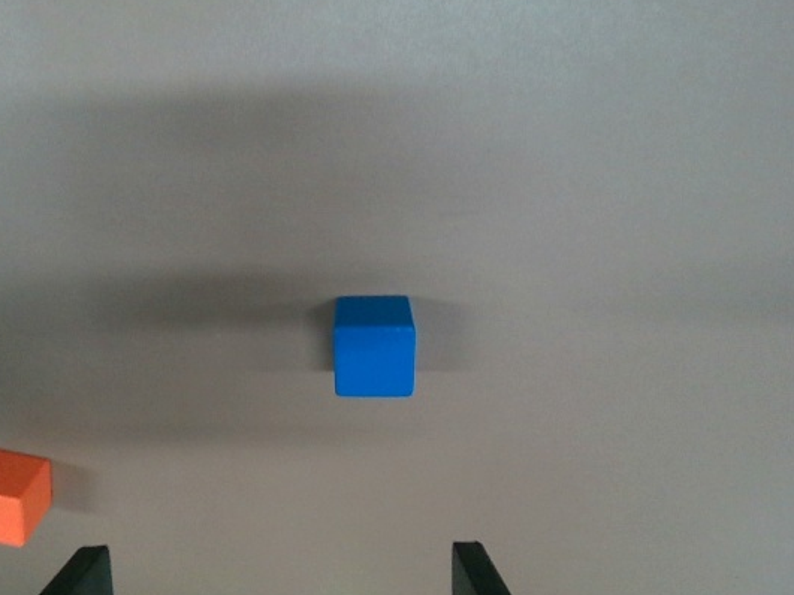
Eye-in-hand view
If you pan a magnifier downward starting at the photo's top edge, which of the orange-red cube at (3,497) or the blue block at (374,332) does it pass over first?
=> The blue block
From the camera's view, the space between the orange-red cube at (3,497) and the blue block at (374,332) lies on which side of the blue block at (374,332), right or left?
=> Left
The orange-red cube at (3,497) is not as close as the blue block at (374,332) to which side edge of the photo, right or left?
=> Right
